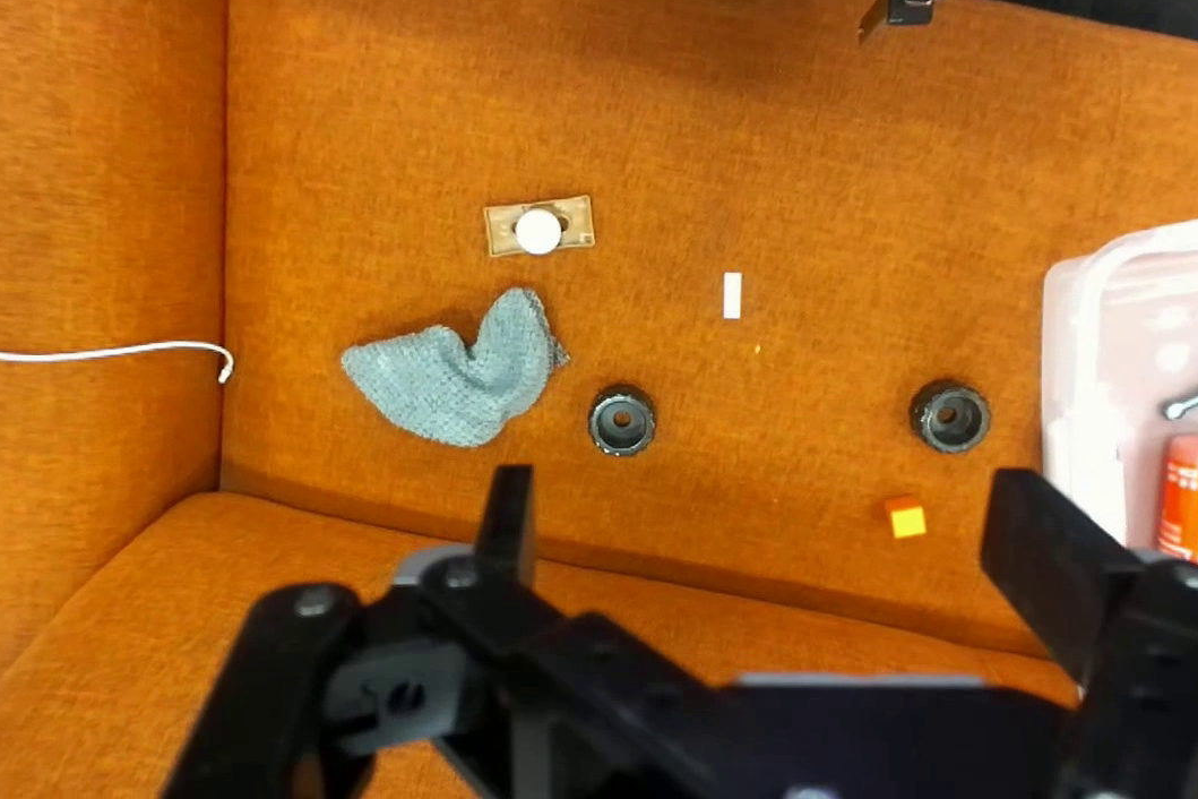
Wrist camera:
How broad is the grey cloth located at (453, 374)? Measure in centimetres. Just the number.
10.6
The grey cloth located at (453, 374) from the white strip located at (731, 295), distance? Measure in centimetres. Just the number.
24.6
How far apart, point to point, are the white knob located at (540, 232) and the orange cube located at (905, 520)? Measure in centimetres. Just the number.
40.3
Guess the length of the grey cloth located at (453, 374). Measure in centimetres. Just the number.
16.4
